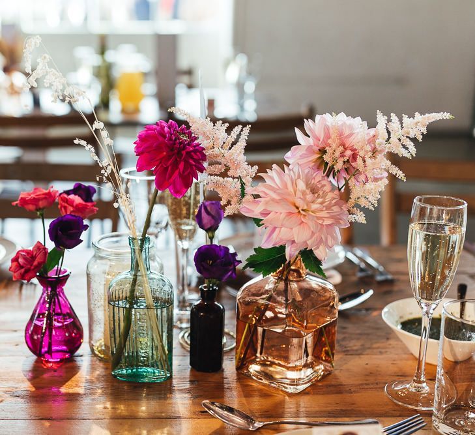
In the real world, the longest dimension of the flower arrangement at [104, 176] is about 14 inches.
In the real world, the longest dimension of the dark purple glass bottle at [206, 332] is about 4 inches.
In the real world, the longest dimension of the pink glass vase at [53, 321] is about 4 inches.
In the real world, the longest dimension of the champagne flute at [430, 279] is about 8 inches.
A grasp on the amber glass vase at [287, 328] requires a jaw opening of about 4 inches.
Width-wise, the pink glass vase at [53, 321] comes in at 2 inches.
